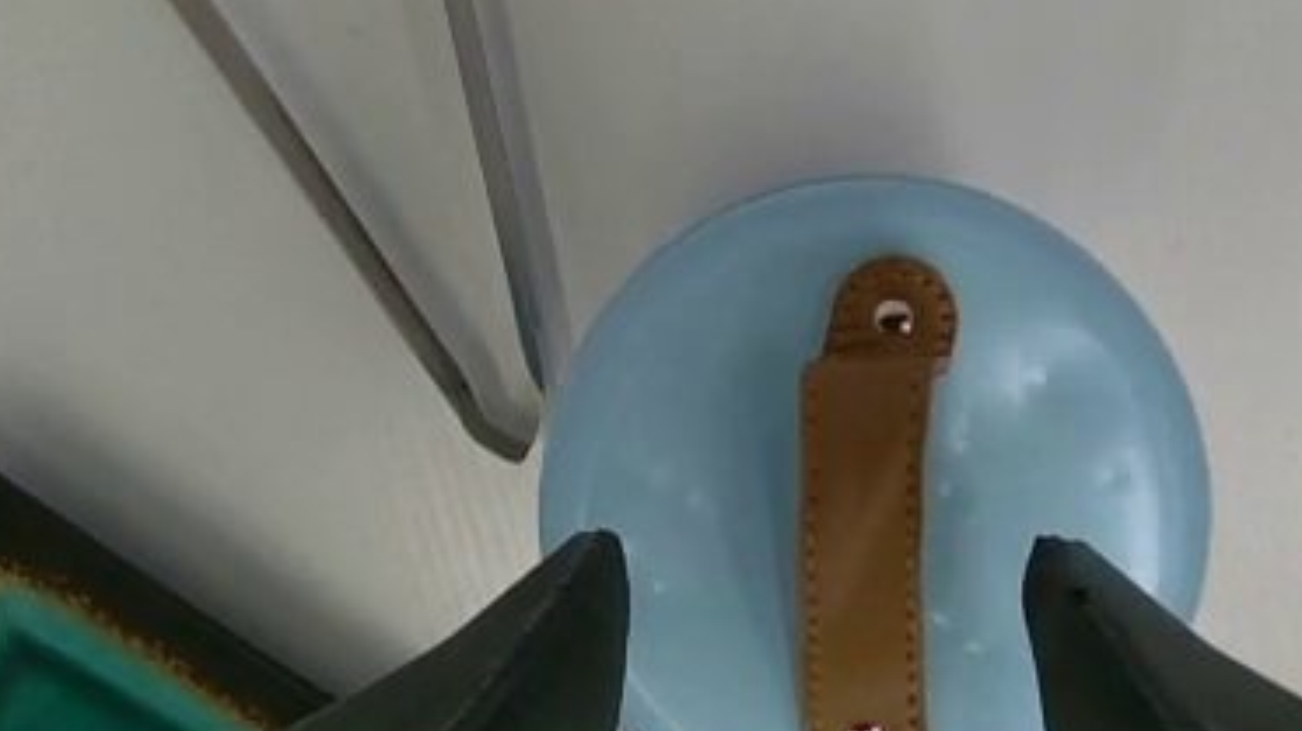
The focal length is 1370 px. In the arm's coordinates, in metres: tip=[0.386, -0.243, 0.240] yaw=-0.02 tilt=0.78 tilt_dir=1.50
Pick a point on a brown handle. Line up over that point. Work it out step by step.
Brown handle: pixel (894, 323)
Going straight down, the gripper lands at: (823, 502)
Offset right in the image ≈ 0.010 m
Offset up in the image ≈ 0.026 m
Image right, in the arm's axes = (cos(yaw), sin(yaw)) = (cos(-0.02), sin(-0.02)) = (1.000, -0.020)
Image up, in the arm's axes = (-sin(yaw), cos(yaw)) = (0.020, 1.000)
Move = offset right × image right + offset up × image up = 0.010 × (1.000, -0.020) + 0.026 × (0.020, 1.000) = (0.011, 0.026) m
New position = tip + move = (0.386, -0.243) + (0.011, 0.026) = (0.397, -0.217) m
Distance to move = √(0.011² + 0.026²) = 0.028 m
Lined up before moving (within 0.02 m)? 0.028 ≥ 0.02, so no
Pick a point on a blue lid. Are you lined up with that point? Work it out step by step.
Blue lid: pixel (1065, 435)
Going straight down, the gripper lands at: (823, 502)
Offset right in the image ≈ 0.038 m
Offset up in the image ≈ 0.009 m
Image right, in the arm's axes = (cos(yaw), sin(yaw)) = (cos(-0.02), sin(-0.02)) = (1.000, -0.020)
Image up, in the arm's axes = (-sin(yaw), cos(yaw)) = (0.020, 1.000)
Move = offset right × image right + offset up × image up = 0.038 × (1.000, -0.020) + 0.009 × (0.020, 1.000) = (0.038, 0.008) m
New position = tip + move = (0.386, -0.243) + (0.038, 0.008) = (0.424, -0.235) m
Distance to move = √(0.038² + 0.008²) = 0.039 m
Lined up (within 0.02 m)? 0.039 ≥ 0.02, so no
